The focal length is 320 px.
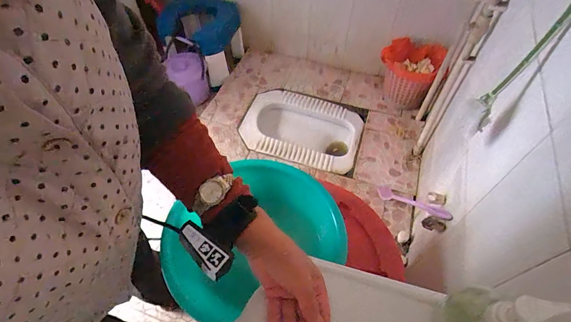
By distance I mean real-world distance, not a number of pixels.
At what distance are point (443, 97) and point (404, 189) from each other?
0.442 meters

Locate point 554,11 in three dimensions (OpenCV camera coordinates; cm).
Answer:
(55.2, -30.6, 65.5)

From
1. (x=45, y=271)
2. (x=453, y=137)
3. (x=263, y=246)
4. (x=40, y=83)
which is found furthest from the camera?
(x=453, y=137)

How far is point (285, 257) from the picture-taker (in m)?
0.366

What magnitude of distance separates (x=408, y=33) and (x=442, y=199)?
1.023 m

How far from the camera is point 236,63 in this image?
6.356ft

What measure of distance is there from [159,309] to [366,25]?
1.683 metres

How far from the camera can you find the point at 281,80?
1.851 meters

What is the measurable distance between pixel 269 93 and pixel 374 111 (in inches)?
22.42

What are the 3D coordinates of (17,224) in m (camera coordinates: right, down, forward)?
(-0.147, 0.035, 0.175)

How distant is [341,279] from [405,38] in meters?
1.549

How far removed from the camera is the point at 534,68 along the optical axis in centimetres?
67.5

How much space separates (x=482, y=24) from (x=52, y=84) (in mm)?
1217

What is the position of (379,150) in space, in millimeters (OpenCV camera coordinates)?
(448, -51, 1520)

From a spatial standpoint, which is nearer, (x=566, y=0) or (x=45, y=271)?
(x=45, y=271)

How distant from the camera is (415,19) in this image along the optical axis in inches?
62.36

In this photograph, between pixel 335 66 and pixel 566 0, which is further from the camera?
pixel 335 66

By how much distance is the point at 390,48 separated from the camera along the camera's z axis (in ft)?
5.635

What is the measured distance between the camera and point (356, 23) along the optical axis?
1.780 m

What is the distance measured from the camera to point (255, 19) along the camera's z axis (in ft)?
6.265

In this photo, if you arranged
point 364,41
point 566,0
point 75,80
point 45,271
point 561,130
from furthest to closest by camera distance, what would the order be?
point 364,41 → point 566,0 → point 561,130 → point 45,271 → point 75,80

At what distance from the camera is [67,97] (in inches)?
6.51

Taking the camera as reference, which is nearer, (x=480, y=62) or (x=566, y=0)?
(x=566, y=0)
